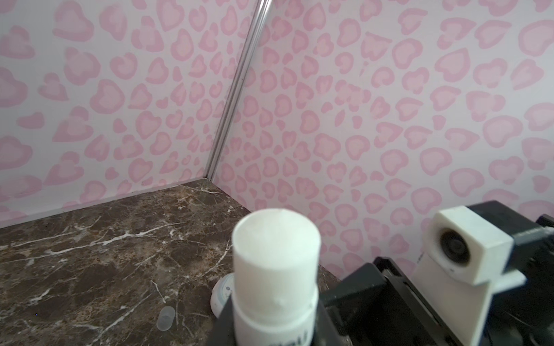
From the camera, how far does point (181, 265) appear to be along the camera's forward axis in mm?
509

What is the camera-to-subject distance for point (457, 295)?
0.484ft

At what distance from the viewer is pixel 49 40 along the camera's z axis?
1.258ft

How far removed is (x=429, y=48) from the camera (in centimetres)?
60.2

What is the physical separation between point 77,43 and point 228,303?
0.557 m

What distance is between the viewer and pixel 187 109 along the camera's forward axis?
0.705m

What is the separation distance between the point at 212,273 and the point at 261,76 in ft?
2.001

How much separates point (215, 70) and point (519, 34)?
776mm

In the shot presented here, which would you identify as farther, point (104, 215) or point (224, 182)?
point (224, 182)

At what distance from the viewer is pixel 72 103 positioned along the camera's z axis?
0.451 metres

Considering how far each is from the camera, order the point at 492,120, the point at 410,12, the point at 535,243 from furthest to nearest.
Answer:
the point at 410,12 → the point at 492,120 → the point at 535,243

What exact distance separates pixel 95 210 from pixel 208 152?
16.40 inches

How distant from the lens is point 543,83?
0.524 m

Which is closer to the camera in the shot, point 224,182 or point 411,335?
point 411,335

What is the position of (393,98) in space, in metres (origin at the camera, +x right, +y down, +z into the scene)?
(0.326, -0.198, 0.650)

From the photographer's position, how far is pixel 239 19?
2.345 feet

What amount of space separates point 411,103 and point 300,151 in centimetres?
34.2

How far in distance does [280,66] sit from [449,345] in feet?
2.519

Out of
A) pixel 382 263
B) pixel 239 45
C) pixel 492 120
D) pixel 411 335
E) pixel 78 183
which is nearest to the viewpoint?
pixel 411 335

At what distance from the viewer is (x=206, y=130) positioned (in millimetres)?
817

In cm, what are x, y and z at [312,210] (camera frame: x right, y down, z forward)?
(12.0, 12.1, 79.0)

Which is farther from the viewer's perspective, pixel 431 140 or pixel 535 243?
pixel 431 140

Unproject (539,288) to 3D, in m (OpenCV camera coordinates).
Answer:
(0.187, 0.077, 0.168)
